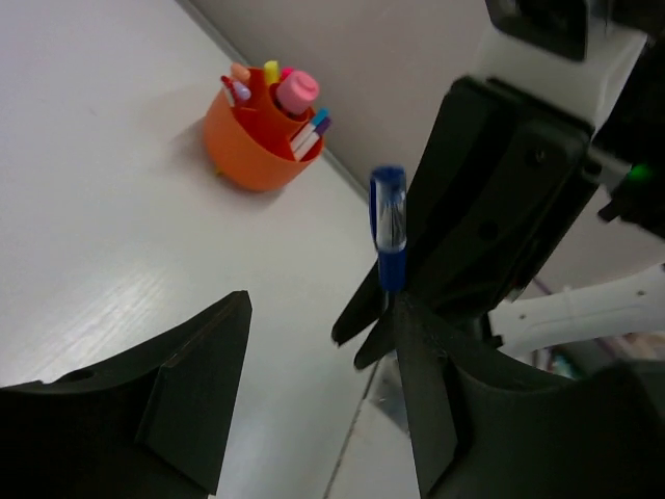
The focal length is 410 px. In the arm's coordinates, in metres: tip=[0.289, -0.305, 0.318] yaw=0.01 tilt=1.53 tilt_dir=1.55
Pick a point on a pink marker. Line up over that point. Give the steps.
Pink marker: at (296, 93)
Spot straight below the gripper: (109, 444)
Offset right in the picture: about 0.055 m
Offset up in the picture: about 0.361 m
Picture right, in the arm's axes = (cos(yaw), sin(yaw)) = (cos(0.01), sin(0.01)) = (1.000, 0.010)
Picture up, in the arm's axes = (-sin(yaw), cos(yaw)) = (-0.010, 1.000)
Move = offset right * picture right + offset up * picture up = 0.055 * (1.000, 0.010) + 0.361 * (-0.010, 1.000) = (0.051, 0.362) m
Goal = tip + move = (0.289, -0.305) + (0.051, 0.362) = (0.340, 0.057) m
Distance to move = sqrt(0.051^2 + 0.362^2) = 0.366 m
Already lined up (within 0.02 m)? 0.366 >= 0.02, so no
